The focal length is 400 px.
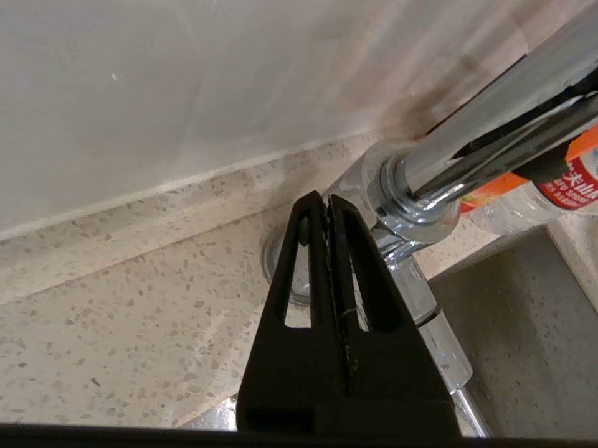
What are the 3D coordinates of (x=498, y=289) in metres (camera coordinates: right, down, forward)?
(0.211, 0.070, 0.429)

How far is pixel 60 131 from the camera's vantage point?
4.82 inches

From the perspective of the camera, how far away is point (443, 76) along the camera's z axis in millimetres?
236

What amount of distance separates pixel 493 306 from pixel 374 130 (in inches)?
11.26

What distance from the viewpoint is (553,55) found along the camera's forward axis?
92 millimetres

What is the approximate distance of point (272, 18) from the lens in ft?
0.404

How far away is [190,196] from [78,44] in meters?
0.099

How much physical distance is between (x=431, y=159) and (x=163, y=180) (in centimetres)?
11.5

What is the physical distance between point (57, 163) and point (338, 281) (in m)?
0.105

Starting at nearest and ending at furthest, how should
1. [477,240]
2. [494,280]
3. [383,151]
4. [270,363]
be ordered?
[270,363], [383,151], [477,240], [494,280]

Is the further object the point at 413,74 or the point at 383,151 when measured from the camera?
the point at 413,74

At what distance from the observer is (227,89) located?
0.145 metres

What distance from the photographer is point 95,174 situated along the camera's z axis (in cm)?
15.1

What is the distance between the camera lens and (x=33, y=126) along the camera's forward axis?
115 millimetres

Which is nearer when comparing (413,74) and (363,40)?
(363,40)

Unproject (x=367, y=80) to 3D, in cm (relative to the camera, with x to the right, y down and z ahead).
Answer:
(3.2, -6.8, 19.1)

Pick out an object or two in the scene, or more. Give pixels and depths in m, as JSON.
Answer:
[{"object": "faucet", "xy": [509, 112], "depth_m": 0.106}]

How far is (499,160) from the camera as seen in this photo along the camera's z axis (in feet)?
0.393
